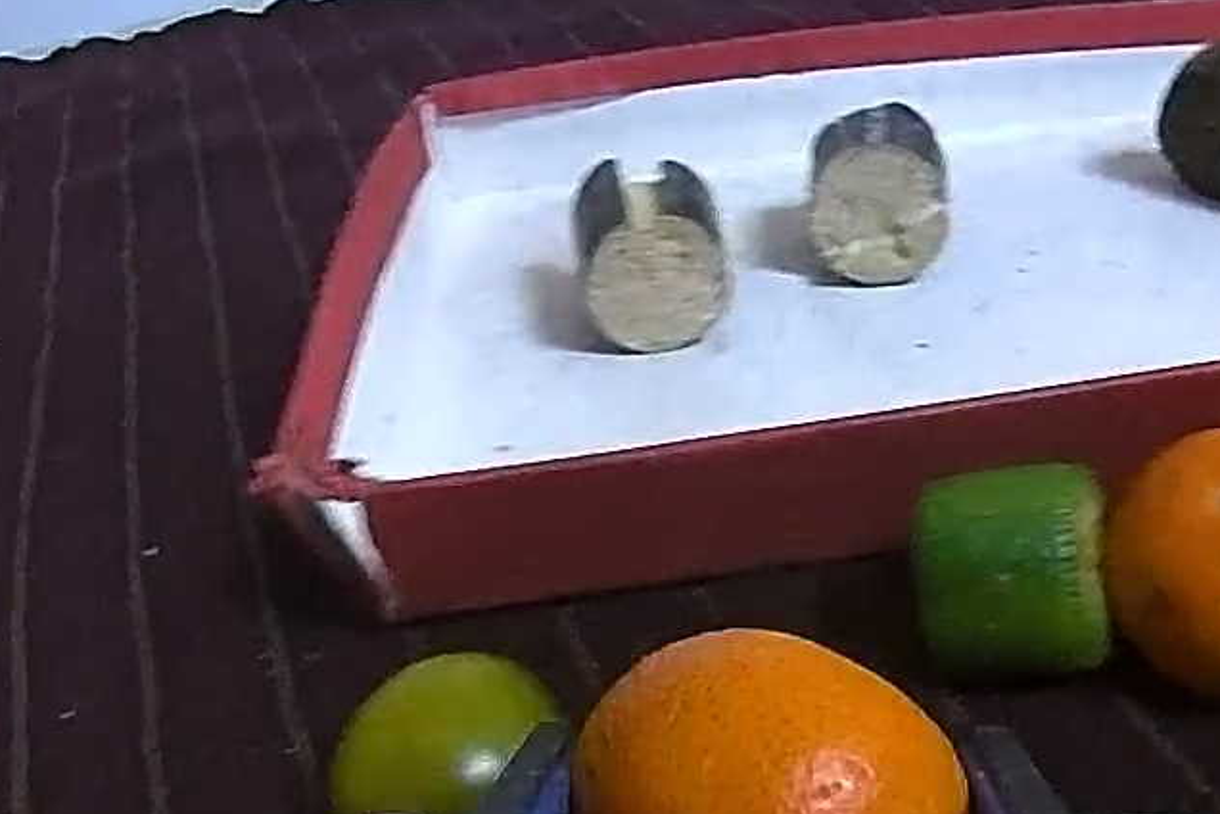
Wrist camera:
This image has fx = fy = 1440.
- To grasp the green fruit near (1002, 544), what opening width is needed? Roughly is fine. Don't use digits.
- Three centimetres.
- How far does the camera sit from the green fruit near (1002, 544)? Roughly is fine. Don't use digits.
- Twenty-one centimetres.
